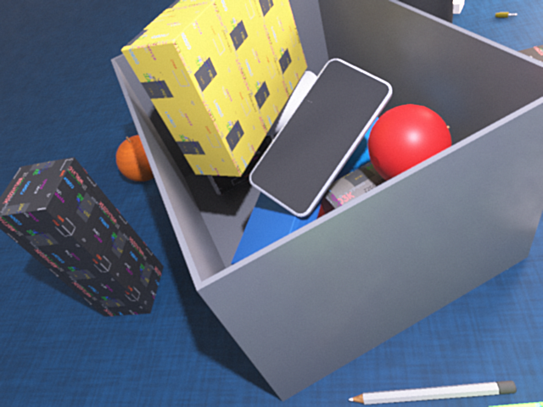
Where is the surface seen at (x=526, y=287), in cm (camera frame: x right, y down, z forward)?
(26.1, 8.5, 42.5)

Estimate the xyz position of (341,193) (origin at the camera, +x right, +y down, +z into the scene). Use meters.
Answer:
(0.069, -0.010, 0.407)

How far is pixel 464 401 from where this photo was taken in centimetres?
37.3

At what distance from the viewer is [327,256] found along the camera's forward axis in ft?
0.960

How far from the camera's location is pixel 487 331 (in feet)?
1.336

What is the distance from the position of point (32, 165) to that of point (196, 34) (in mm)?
227

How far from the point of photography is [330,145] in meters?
0.378

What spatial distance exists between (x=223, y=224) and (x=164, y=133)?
0.166 meters

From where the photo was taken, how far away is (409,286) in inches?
14.68

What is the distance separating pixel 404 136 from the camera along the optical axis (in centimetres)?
34.2

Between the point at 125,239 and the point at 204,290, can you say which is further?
the point at 125,239

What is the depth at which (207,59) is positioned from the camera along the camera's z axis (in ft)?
1.229

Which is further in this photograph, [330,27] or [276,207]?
[330,27]

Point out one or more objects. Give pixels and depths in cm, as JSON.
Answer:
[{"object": "pencil", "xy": [437, 393], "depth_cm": 37.4}, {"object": "box", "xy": [80, 236], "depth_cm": 42.0}, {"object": "phone", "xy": [320, 136], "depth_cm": 38.3}]

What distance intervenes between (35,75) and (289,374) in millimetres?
1169

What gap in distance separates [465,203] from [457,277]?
0.112 meters

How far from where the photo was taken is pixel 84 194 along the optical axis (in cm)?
43.4

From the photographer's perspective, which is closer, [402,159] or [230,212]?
[402,159]
